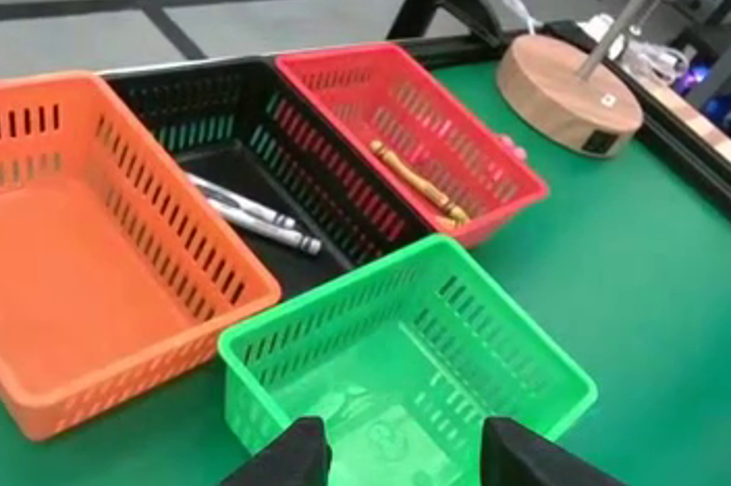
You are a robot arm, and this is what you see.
Give the straight-line distance between the red basket at (374, 92) and the tool tip. (Unit: cm) Return JSON. Answer: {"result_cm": 40.3}
Robot, is the black basket at (227, 117) under 16 centimeters from your finger tips? Return JSON. Answer: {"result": false}
Looking down the gripper's axis, how far ahead of the tips is the orange basket at (79, 262) (cm)? Return JSON. Answer: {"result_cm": 21.0}
What lateral offset do the fingertips have to make up to be aligned with the orange basket at (79, 262) (cm)? Return JSON. Positive means right. Answer: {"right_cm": -13.4}
Robot self-check: advance 30 centimeters in gripper direction; still short of the green basket at (403, 356)? Return JSON. Answer: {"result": false}
